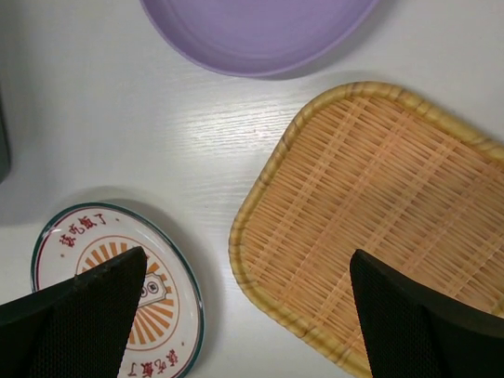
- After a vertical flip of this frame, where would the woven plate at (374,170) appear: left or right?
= right
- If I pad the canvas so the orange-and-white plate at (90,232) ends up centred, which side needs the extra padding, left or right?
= left
